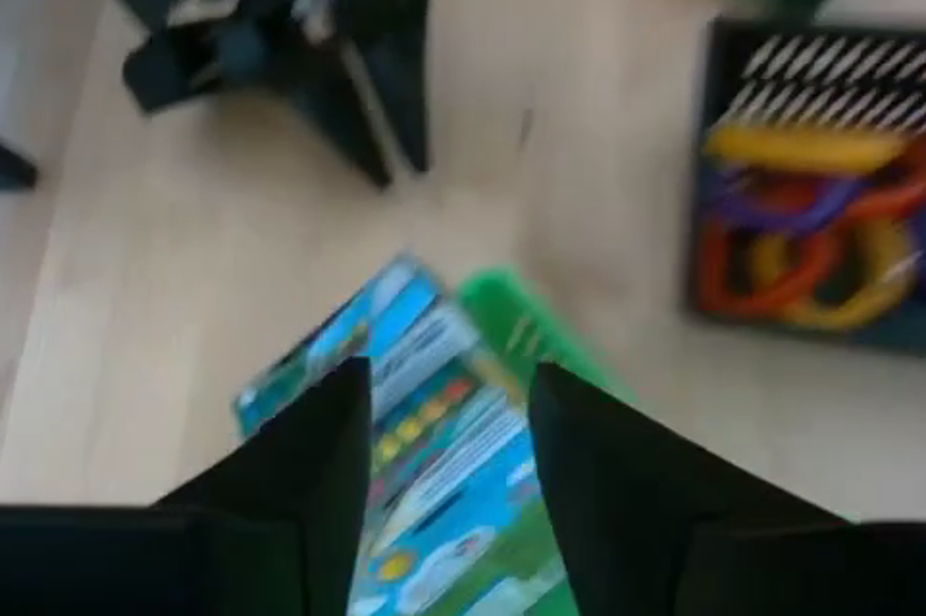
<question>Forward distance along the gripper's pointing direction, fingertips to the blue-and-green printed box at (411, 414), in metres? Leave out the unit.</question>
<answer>0.046</answer>
